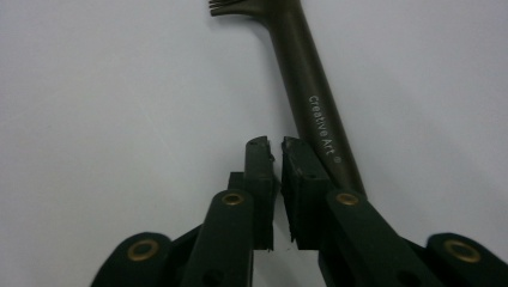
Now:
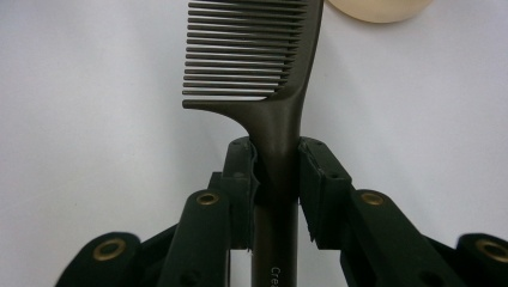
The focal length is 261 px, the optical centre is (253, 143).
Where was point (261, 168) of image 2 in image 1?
moved
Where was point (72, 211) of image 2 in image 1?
[42, 134]
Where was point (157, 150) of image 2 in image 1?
[134, 50]
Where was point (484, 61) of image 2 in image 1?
out of view
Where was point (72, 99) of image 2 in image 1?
[24, 14]
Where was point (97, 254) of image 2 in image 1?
on the gripper
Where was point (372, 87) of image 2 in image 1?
out of view
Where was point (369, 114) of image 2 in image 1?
out of view
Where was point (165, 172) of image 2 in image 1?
[148, 73]
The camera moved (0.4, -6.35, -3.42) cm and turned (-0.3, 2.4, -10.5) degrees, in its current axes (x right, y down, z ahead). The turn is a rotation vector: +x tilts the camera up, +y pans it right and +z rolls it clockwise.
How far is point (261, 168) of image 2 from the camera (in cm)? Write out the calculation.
Match in image 1: it moved, so can't triangulate
Depth ≈ 8.7 cm
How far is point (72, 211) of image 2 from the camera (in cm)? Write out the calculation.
Match in image 1: (42, 134)
Lens distortion: small
With the camera's turn undone = (42, 134) rotated by (0.3, -2.4, 10.5) degrees = (29, 92)
Parallax in y = 92 − 211 = -119 px
Pixels from centre = 92 − 143 = -51 px
Depth = (focal length × move down − pixels from centre × move ahead) ÷ parallax = (261 × (-6.35) − (-51) × (-3.42)) ÷ (-119) = (-1657.35 − 174.42) ÷ (-119) = -1831.77 ÷ (-119) = 15.4 cm
